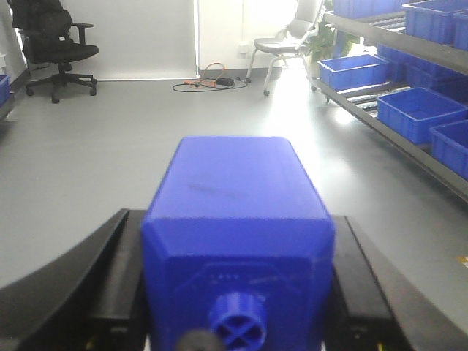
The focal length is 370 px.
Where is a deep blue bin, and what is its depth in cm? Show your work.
Location: (238, 229)
Opposite edges: (142, 243), (333, 243)
Size in pixels = 333 − 142 = 191 px
True size ≈ 4.2 cm
Distance from the camera = focal length × true size / size in pixels = 370 × 4.2 / 191 = 8.1 cm
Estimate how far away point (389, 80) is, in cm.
288.8
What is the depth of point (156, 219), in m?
0.082
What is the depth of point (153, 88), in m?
3.562
